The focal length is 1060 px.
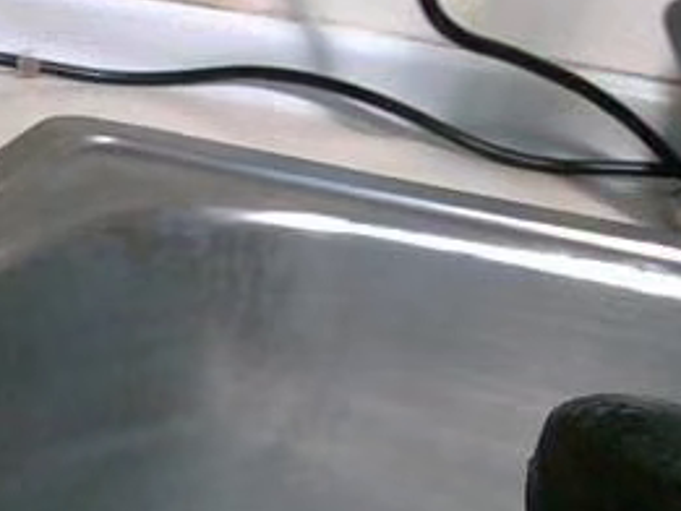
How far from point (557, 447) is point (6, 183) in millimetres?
297

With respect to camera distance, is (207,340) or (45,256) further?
(207,340)

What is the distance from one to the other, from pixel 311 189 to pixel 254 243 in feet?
0.104

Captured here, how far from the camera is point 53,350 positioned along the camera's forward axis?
0.339 metres

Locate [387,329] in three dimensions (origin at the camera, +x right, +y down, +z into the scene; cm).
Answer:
(1.6, 2.8, 39.0)

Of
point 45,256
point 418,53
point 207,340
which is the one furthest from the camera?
point 418,53

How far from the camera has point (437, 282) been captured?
1.256 ft

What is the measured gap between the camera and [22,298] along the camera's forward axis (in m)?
0.324

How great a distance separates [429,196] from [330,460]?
10.8 centimetres

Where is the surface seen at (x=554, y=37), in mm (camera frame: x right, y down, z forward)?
(86, -89, 459)

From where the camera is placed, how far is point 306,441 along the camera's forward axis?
40.5 cm

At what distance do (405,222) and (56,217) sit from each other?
0.124 meters

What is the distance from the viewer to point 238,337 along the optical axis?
1.260 feet

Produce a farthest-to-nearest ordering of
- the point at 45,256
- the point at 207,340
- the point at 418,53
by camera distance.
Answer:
the point at 418,53 → the point at 207,340 → the point at 45,256

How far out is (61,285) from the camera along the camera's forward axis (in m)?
0.338

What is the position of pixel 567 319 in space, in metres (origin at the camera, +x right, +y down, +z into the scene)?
(0.078, 0.023, 0.381)

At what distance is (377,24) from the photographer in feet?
1.541

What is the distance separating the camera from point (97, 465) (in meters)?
0.374

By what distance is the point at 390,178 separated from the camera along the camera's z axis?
407mm

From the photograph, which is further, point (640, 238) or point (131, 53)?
point (131, 53)

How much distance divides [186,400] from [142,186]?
0.081 meters

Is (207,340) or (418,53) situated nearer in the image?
(207,340)

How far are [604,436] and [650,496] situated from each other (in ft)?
0.033
